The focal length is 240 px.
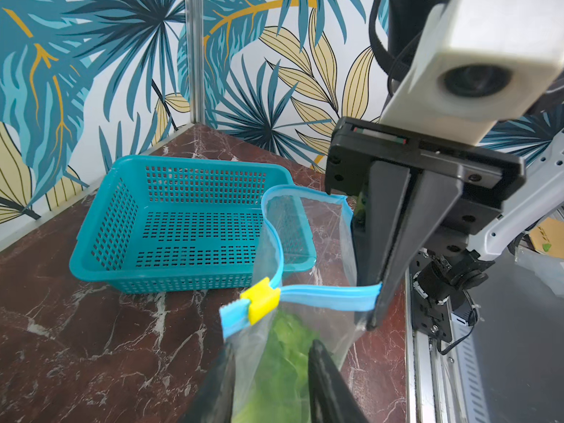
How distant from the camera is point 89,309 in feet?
1.224

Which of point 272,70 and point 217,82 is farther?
point 217,82

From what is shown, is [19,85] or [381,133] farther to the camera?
[19,85]

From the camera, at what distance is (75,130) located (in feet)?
1.614

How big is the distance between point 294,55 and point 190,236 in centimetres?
51.7

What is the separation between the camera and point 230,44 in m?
0.698

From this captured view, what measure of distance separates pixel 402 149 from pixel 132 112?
0.685m

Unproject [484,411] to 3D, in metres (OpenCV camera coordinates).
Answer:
(0.325, 0.301, 0.408)

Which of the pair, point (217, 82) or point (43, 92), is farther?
point (217, 82)

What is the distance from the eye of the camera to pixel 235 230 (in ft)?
1.771

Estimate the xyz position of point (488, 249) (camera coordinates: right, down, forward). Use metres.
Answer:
(0.327, 0.055, 0.402)

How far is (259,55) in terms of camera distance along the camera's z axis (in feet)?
2.255

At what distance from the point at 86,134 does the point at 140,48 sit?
0.235m

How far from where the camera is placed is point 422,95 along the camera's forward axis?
0.095 m

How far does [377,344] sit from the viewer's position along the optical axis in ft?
1.448

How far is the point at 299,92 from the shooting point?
707 mm

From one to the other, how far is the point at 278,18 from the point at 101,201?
57.9 cm

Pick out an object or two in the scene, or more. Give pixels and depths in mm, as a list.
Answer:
- slider (260,306): 98 mm
